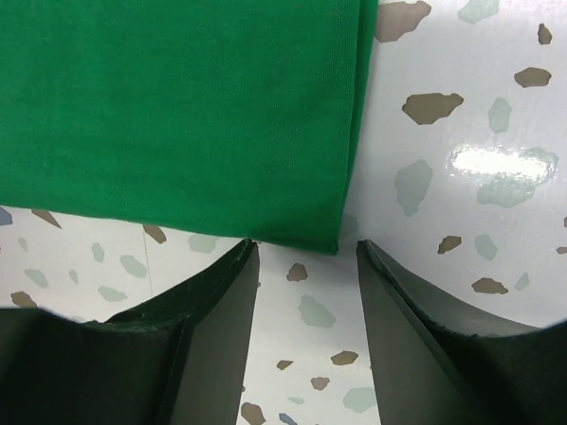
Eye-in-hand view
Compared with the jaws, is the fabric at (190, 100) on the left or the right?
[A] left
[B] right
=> [A] left
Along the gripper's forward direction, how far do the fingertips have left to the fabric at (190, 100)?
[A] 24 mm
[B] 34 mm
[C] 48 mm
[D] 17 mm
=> [B] 34 mm
